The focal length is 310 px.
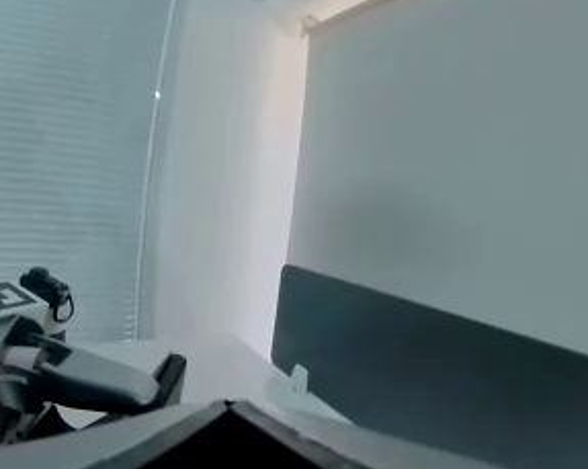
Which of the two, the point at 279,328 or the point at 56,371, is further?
the point at 279,328

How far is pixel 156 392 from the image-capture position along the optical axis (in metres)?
0.170

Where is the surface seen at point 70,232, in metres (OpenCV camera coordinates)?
(-0.512, -0.008, 0.598)

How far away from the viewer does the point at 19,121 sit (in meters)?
0.498

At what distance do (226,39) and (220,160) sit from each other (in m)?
0.348

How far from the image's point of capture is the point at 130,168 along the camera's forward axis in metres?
0.674

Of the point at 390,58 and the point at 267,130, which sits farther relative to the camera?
the point at 267,130

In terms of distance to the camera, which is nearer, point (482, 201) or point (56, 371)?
point (56, 371)

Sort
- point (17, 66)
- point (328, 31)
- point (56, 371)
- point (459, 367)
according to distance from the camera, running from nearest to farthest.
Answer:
point (56, 371) → point (459, 367) → point (17, 66) → point (328, 31)

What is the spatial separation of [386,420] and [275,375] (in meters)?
0.268

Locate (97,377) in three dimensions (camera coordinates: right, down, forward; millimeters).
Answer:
(-117, 89, 153)

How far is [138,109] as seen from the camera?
66.9 centimetres

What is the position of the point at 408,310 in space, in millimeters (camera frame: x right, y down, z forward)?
(168, 108, 442)

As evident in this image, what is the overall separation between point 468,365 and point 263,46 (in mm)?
913

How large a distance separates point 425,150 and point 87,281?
811mm

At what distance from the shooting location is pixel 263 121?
86.4cm

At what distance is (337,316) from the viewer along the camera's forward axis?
0.539m

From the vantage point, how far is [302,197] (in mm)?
883

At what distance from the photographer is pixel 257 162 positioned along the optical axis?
0.865m

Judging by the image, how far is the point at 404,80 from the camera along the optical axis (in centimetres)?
64.9

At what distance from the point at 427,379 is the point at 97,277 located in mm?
713

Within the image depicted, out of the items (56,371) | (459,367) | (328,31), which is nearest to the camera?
(56,371)

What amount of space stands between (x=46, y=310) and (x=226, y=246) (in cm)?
64.8
